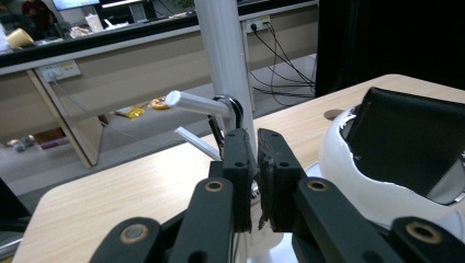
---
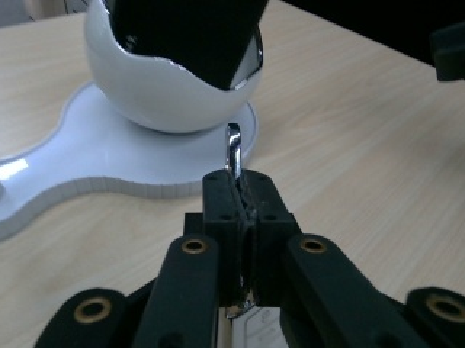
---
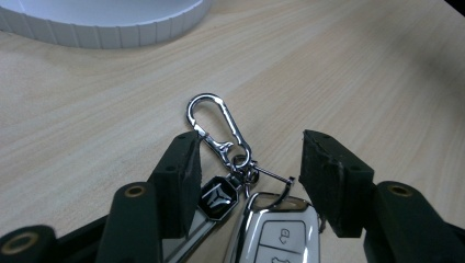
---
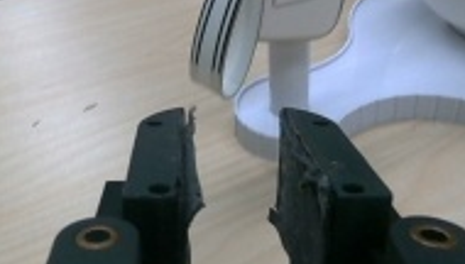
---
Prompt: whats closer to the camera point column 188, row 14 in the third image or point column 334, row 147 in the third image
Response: point column 334, row 147 in the third image

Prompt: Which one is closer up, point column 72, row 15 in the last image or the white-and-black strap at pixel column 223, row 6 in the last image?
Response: white-and-black strap at pixel column 223, row 6 in the last image

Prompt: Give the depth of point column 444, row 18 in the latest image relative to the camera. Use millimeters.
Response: 308

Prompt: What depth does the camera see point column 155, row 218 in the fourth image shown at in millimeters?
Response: 75

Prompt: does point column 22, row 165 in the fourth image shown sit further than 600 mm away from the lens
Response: no

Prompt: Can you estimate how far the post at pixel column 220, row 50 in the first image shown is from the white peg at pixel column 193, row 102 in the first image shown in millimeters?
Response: 33

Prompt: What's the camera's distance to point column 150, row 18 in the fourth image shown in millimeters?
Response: 389

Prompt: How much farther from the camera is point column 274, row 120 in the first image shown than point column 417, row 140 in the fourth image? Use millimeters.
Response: 210

